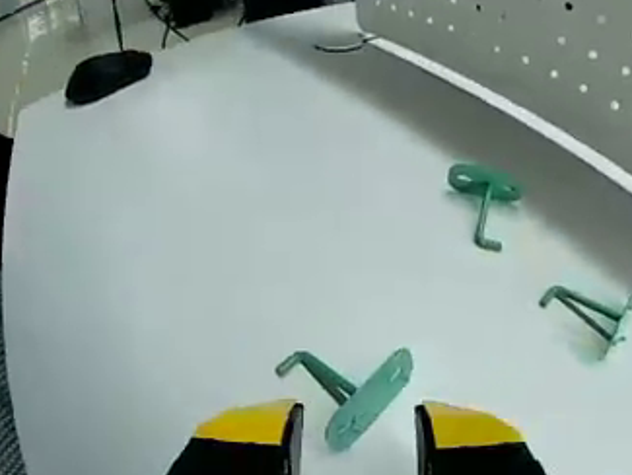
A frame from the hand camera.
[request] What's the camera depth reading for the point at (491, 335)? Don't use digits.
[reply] Sixteen centimetres.
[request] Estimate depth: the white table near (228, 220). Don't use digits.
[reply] Twenty-two centimetres.
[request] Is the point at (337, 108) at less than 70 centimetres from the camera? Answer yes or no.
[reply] Yes.
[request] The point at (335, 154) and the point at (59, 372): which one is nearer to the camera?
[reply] The point at (59, 372).
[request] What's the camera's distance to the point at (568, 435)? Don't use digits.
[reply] Thirteen centimetres.
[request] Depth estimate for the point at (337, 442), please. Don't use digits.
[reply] Thirteen centimetres.
